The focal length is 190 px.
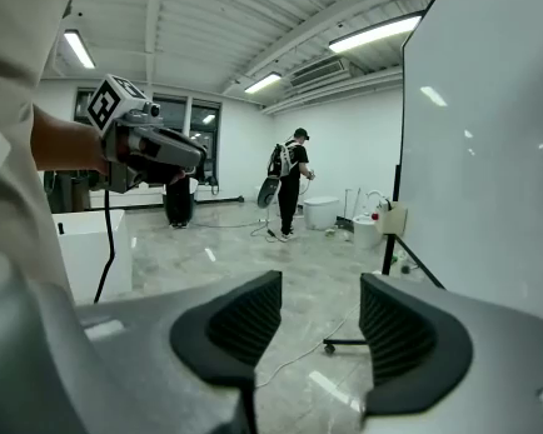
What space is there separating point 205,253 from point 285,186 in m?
1.360

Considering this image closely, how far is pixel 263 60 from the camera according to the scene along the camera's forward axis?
2.364 metres

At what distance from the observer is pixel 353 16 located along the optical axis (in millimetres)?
1258

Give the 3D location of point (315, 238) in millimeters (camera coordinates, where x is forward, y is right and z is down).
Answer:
(2891, 672, 341)

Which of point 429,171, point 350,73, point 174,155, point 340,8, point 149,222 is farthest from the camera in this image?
point 149,222

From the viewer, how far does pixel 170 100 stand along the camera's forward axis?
157.12 inches

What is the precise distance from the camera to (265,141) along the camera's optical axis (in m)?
5.160

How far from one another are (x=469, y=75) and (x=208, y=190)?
16.887ft

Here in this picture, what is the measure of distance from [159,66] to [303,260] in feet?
14.357

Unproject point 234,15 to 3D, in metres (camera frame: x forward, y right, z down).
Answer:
(1.575, -0.628, -2.379)

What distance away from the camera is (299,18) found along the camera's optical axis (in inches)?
60.34

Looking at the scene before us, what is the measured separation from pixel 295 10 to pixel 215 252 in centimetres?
312.0

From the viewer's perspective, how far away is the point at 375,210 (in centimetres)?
70.0

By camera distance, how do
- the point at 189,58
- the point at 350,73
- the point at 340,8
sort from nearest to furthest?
the point at 340,8
the point at 350,73
the point at 189,58

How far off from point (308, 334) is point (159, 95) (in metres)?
5.263

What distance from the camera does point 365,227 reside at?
7.595ft

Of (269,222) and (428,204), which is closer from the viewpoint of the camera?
(428,204)

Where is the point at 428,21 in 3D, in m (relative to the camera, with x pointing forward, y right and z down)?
(0.269, 0.479, -0.632)

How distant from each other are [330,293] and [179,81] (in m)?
4.979

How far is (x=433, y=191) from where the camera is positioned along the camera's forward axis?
1.355ft

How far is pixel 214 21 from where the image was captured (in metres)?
1.704

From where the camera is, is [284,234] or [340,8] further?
[284,234]

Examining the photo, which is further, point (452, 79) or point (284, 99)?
point (284, 99)
